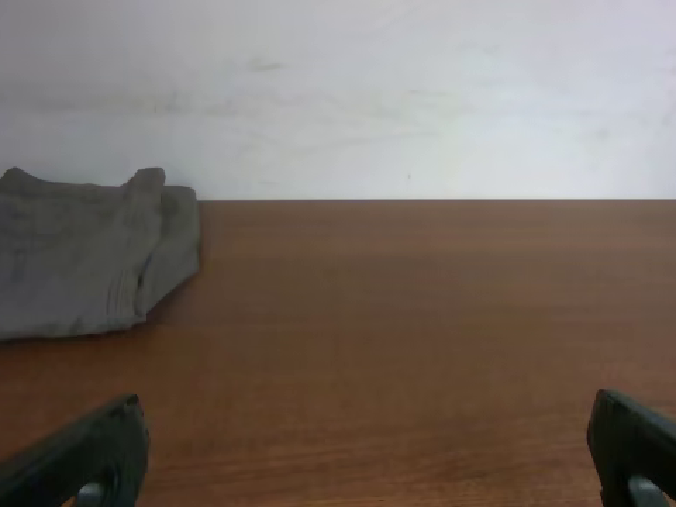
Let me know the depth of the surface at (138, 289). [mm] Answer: approx. 395 mm
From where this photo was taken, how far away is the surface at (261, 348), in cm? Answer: approx. 37.3 cm
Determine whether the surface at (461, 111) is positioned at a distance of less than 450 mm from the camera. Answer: no
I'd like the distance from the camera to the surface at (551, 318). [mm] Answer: approx. 406 mm
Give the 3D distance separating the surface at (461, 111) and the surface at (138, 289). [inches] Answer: approx. 17.1 in
